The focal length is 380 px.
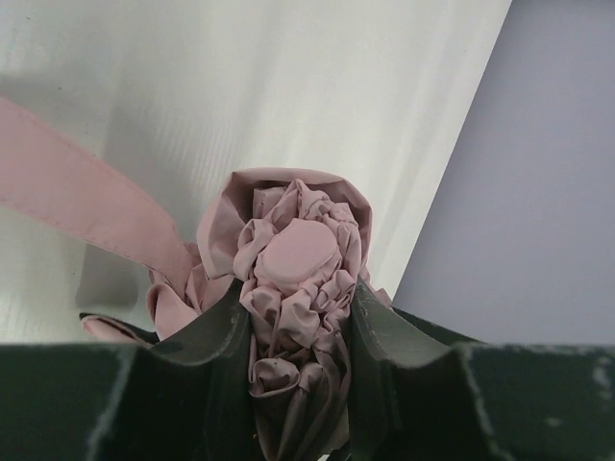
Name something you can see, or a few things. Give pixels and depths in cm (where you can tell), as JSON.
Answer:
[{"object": "bunched pale pink fabric", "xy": [299, 254], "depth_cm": 10.6}, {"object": "pink band", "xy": [78, 206]}]

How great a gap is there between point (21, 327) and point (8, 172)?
6.5cm

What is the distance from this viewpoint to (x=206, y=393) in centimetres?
6.3

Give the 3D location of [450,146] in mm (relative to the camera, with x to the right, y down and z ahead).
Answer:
(251, -157, 672)

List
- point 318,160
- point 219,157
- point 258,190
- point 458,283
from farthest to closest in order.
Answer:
point 458,283 → point 318,160 → point 219,157 → point 258,190

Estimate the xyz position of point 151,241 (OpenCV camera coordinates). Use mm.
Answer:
(-75, 4, 176)

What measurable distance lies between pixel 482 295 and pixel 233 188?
747 millimetres

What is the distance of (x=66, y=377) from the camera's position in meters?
0.033

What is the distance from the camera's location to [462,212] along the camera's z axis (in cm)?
77.0

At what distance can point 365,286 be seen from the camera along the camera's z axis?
12.1cm

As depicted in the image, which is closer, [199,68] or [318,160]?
[199,68]

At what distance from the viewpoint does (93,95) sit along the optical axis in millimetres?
137

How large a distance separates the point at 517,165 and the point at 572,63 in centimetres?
20.1

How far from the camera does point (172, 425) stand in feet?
0.171

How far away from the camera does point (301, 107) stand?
249mm

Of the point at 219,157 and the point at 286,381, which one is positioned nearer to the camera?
the point at 286,381

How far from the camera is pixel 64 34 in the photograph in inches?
4.81

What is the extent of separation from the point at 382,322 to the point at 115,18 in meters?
0.138
